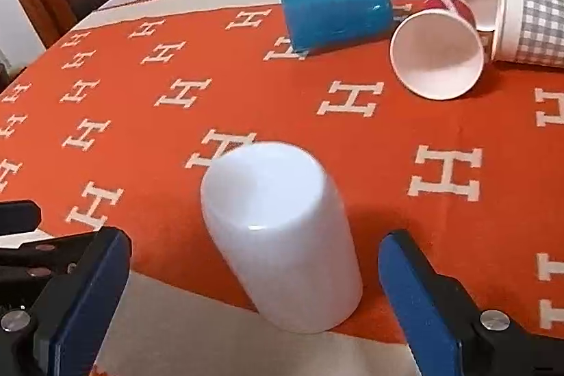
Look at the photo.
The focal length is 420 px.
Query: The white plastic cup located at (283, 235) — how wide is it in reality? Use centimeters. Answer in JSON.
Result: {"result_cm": 6.1}
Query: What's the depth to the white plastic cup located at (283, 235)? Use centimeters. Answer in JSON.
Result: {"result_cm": 17.3}
